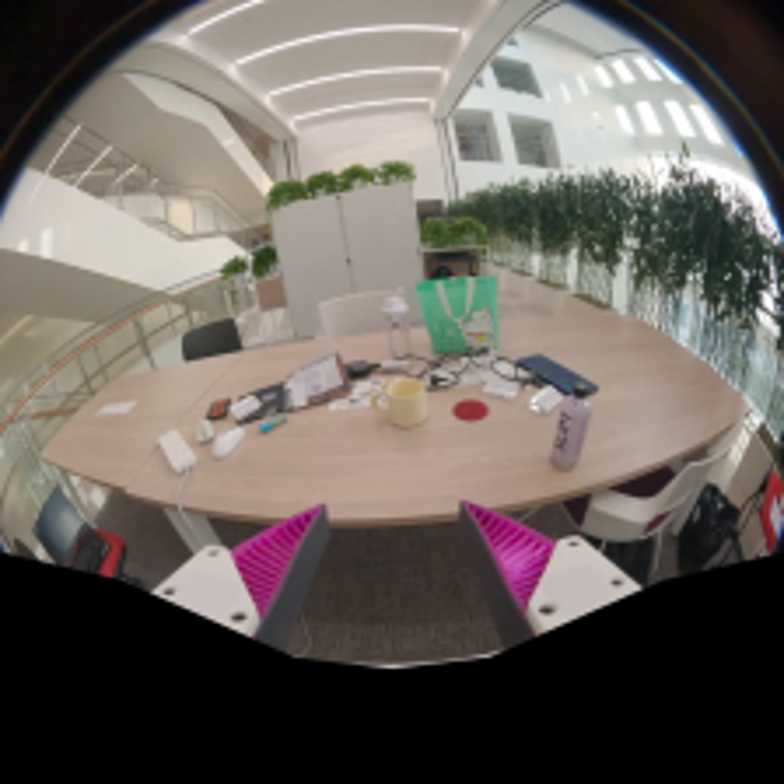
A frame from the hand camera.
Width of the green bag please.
24.4cm.
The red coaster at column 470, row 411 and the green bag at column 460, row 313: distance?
40.1cm.
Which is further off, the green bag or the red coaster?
The green bag.
